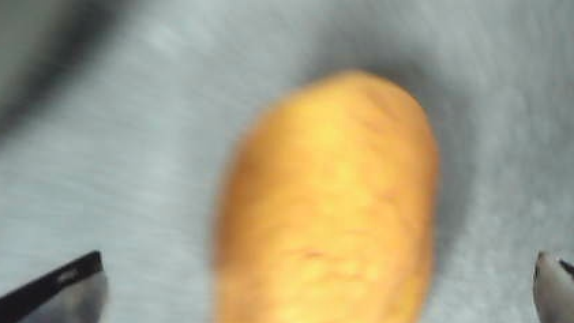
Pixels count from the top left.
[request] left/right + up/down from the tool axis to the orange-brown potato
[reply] Right 0.1 centimeters and up 0.2 centimeters.
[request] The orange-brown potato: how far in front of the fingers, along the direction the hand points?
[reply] Approx. 1.5 centimeters.
